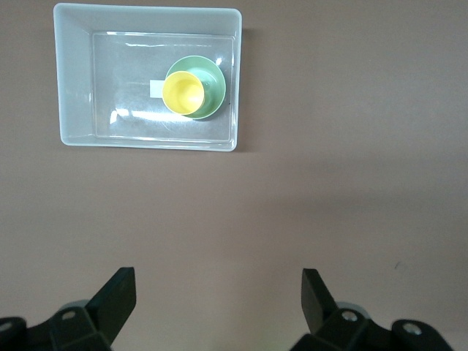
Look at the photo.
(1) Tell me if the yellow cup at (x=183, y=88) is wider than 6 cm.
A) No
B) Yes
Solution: B
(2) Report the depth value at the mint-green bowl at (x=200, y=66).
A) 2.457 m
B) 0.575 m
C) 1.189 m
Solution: B
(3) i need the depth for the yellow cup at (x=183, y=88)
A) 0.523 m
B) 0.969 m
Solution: A
